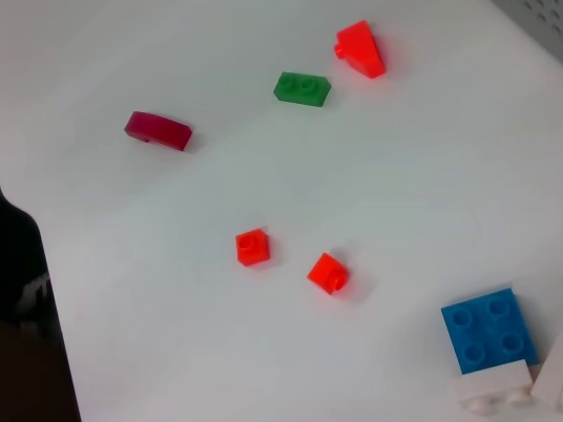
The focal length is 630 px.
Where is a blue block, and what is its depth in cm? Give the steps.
Location: (487, 331)
Edge pixels: (453, 347), (524, 324)
Apparent span = sqrt((524 - 453)^2 + (347 - 324)^2) = 75 px
Physical span ≈ 3.0 cm
Depth = focal length * physical span / apparent span = 630 * 3.0 / 75 = 25.2 cm
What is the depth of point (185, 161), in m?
0.41
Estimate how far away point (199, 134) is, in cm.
41.5
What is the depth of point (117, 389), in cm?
35.1
